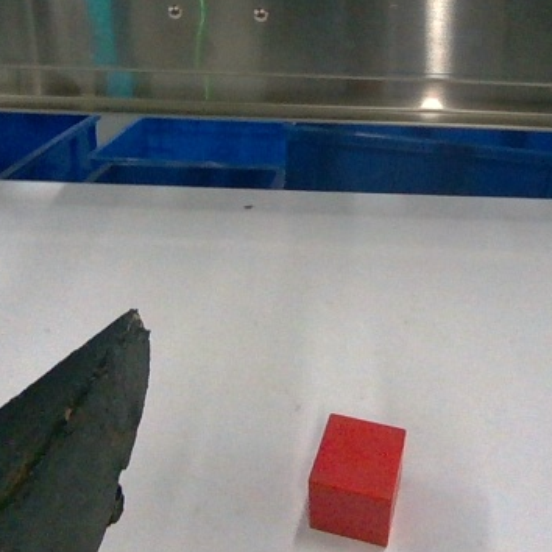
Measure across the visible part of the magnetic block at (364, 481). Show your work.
Physical size ≈ 3.4 cm
Edges: (312, 470), (396, 488)
Apparent size = √((396 - 312)² + (488 - 470)²) = 86 px
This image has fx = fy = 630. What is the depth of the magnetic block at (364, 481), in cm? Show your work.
Depth = focal length · physical size / apparent size = 630 · 3.4 / 86 = 24.9 cm
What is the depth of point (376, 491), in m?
0.24
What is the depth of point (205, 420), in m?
0.32
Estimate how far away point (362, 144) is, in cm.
75.6
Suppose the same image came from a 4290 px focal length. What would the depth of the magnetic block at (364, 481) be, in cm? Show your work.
Depth = focal length · physical size / apparent size = 4290 · 3.4 / 86 = 169.6 cm
